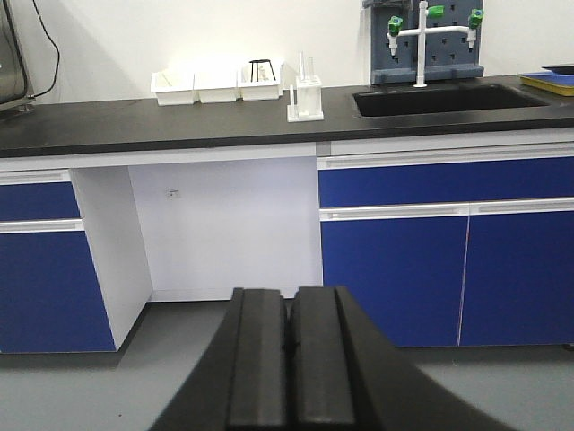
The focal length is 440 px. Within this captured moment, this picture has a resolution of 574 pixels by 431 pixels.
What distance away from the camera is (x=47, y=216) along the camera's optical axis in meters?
1.26

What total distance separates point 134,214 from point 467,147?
1.11 meters

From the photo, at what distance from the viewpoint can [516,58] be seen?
1.71 meters

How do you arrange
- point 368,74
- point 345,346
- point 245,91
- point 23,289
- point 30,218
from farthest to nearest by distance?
point 368,74
point 245,91
point 23,289
point 30,218
point 345,346

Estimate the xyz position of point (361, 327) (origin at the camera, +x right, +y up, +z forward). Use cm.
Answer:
(1.6, -2.7, 9.4)

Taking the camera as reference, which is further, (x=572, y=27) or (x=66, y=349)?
(x=572, y=27)

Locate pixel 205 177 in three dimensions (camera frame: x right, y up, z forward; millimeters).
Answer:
(-283, 83, 1557)

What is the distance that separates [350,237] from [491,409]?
0.58 meters

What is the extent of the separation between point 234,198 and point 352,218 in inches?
21.12

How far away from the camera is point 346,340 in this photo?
3.59 inches

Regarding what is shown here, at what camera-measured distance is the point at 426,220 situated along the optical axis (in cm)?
117.5

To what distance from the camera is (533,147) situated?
1093mm

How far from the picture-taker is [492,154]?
43.47 inches

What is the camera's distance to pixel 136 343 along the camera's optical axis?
1.54 meters

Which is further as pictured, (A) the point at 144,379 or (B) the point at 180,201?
(B) the point at 180,201

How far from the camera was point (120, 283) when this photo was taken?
1.47 m

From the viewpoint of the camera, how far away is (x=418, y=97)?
1.56 meters

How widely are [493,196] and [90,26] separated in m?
1.59

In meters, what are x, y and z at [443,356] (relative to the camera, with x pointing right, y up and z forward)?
(0.477, -0.471, 1.364)

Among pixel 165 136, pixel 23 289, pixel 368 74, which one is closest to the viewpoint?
pixel 165 136

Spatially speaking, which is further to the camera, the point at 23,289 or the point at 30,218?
the point at 23,289

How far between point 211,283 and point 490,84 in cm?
123.5

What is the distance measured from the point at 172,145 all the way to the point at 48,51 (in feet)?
3.45
